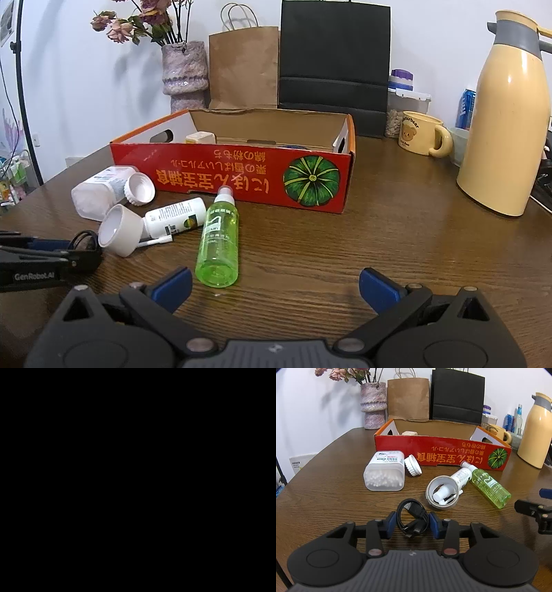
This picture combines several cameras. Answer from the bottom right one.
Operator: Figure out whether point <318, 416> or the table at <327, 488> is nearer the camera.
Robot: table at <327, 488>
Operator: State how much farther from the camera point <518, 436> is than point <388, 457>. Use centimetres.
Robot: 25.7
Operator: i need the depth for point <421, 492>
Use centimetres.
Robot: 21.5
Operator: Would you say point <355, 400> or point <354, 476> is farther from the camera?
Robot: point <355, 400>
